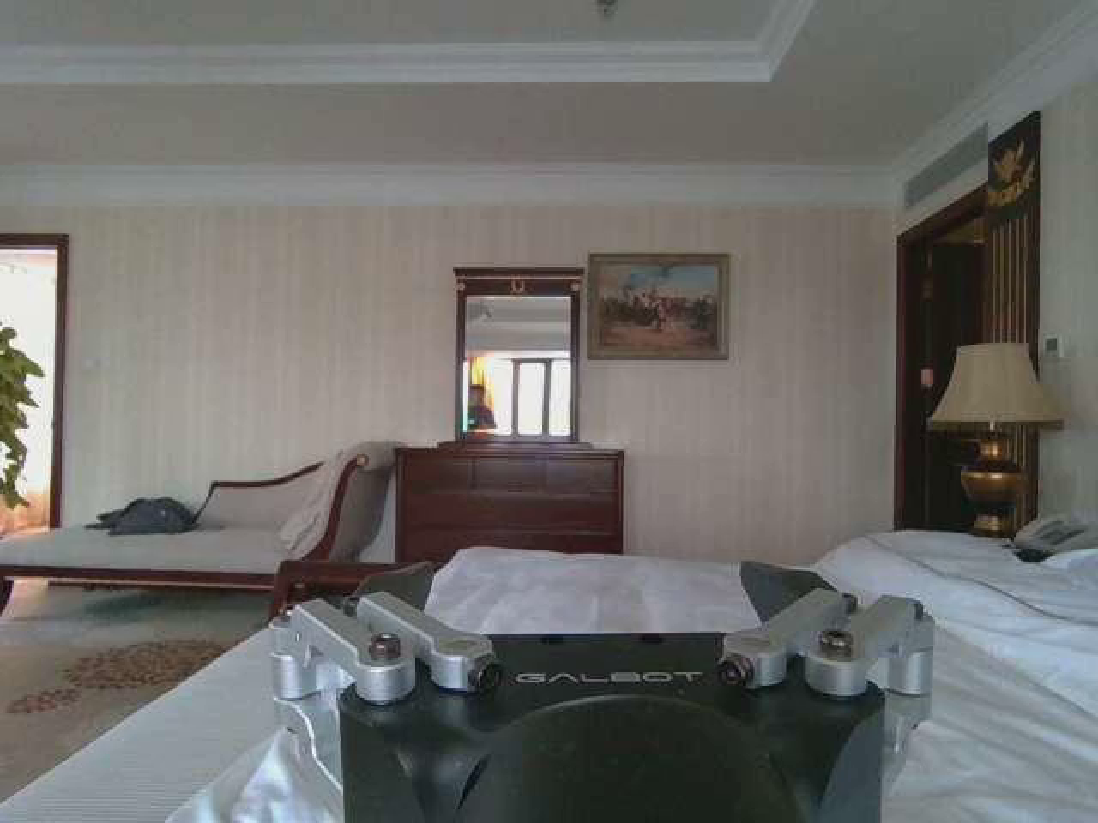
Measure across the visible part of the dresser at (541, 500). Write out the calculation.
Real size ≈ 115.6 cm
Opposite edges: (395, 500), (623, 500)
Apparent size = 623 - 395 = 228 px
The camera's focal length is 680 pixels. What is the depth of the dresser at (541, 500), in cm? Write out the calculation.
Depth = focal length * real size / apparent size = 680 * 115.6 / 228 = 344.8 cm
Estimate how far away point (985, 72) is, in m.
2.828
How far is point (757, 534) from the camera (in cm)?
382.2
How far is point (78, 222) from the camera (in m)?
3.943
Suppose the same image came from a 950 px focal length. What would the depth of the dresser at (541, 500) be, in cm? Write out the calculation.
Depth = focal length * real size / apparent size = 950 * 115.6 / 228 = 481.7 cm
